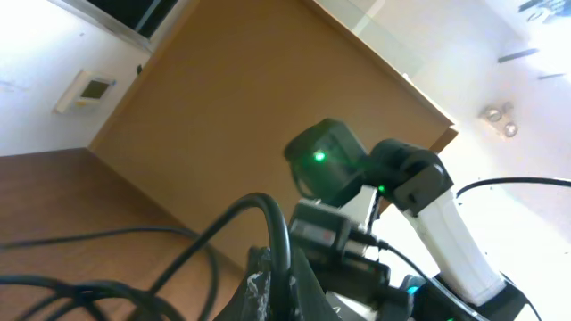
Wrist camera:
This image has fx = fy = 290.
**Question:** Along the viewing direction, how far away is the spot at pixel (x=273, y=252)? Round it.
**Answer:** Approx. 8 centimetres

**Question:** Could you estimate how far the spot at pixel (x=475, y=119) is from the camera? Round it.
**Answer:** Approx. 235 centimetres

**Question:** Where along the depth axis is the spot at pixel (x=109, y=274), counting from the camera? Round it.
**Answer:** Approx. 58 centimetres

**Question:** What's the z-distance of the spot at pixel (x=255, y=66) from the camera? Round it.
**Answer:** Approx. 88 centimetres

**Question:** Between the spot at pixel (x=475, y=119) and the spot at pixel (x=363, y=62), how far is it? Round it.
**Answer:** Approx. 199 centimetres

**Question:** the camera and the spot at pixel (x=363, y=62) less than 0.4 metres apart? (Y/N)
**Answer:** N

